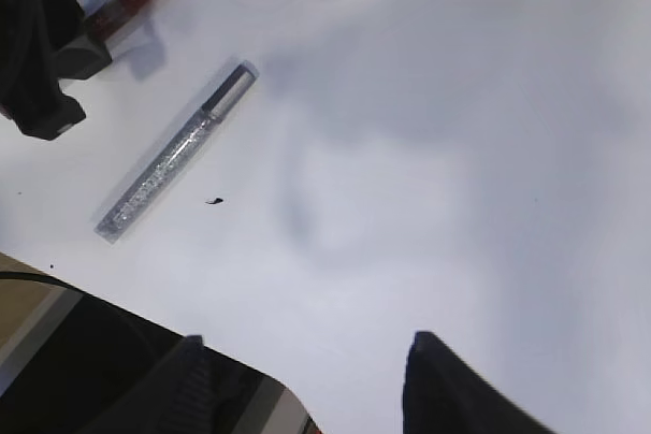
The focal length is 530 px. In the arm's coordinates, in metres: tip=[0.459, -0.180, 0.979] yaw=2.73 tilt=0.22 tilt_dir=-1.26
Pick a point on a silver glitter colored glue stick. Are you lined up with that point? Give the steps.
Silver glitter colored glue stick: pixel (189, 140)
Going straight down, the gripper lands at: (347, 198)
Gap right in the image ≈ -0.087 m
Gap up in the image ≈ 0.033 m
Image right, in the arm's axes = (cos(yaw), sin(yaw)) = (cos(2.73), sin(2.73)) = (-0.916, 0.400)
Image up, in the arm's axes = (-sin(yaw), cos(yaw)) = (-0.400, -0.916)
Move = gap right × image right + gap up × image up = -0.087 × (-0.916, 0.400) + 0.033 × (-0.400, -0.916) = (0.066, -0.065) m
New position = tip + move = (0.459, -0.180) + (0.066, -0.065) = (0.525, -0.245) m
Distance to move = √(0.066² + (-0.065)²) = 0.093 m
Lined up (within 0.02 m)? 0.093 ≥ 0.02, so no
